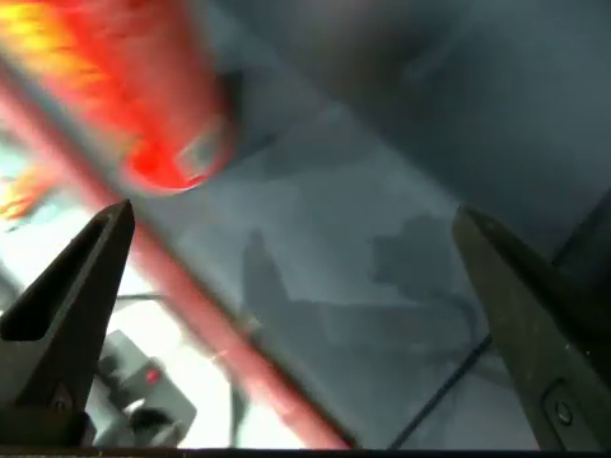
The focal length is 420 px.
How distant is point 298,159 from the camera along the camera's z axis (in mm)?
246

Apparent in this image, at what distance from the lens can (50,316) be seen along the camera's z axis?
0.265 feet

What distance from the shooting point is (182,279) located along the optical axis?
0.735 ft

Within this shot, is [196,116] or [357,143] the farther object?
[357,143]

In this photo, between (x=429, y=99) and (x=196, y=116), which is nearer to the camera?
(x=196, y=116)

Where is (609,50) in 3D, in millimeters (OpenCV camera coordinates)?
(184, -109, 275)

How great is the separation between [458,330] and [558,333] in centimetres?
15.1

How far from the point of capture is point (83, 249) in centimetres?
9.5

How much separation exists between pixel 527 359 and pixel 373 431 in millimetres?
138

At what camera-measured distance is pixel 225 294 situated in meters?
0.223

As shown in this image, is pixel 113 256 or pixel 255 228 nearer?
pixel 113 256

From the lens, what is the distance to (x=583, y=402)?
0.077m

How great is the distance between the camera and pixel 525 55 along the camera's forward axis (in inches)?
10.68

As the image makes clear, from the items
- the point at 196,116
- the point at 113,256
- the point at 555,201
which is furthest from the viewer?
the point at 555,201

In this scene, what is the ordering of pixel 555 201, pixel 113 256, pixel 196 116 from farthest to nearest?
pixel 555 201 → pixel 196 116 → pixel 113 256

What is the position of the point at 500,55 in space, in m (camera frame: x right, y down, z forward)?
(0.119, -0.107, 0.270)

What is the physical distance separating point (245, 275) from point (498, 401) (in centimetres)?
14.1

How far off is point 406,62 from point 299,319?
0.169 m

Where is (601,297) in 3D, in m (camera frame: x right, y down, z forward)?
(0.153, 0.036, 0.235)

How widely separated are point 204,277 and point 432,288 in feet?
0.398

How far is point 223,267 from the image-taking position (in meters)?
0.226

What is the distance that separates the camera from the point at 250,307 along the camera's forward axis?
0.222 m

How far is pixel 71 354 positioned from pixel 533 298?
0.093 meters
